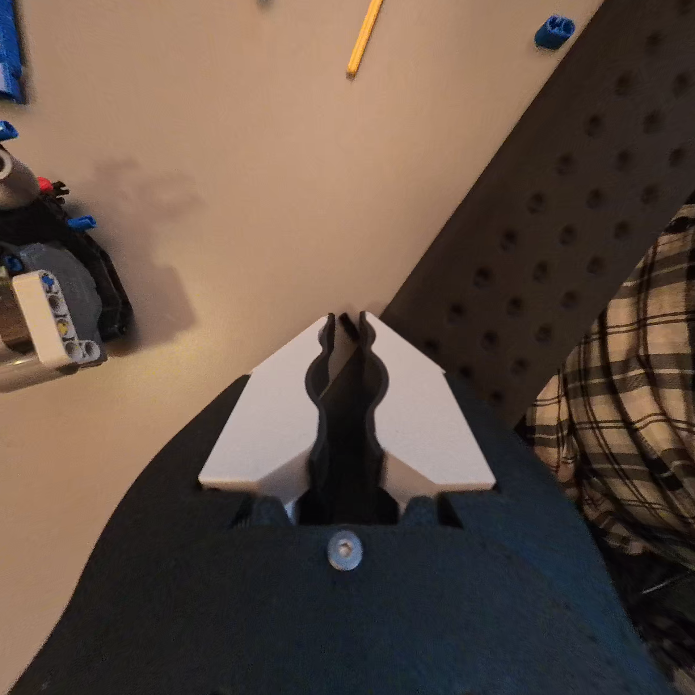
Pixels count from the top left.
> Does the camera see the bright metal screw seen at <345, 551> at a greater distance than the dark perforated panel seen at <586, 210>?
no
